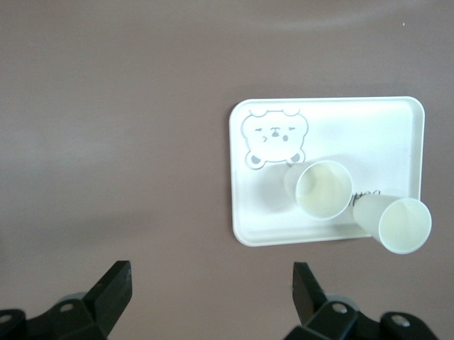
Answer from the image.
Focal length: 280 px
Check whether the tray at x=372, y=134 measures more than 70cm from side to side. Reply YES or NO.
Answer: NO
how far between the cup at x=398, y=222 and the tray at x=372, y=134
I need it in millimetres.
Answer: About 139mm apart.
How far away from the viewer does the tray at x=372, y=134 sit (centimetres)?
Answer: Looks like 43.1cm.
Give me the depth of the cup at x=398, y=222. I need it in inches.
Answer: About 16.0in.
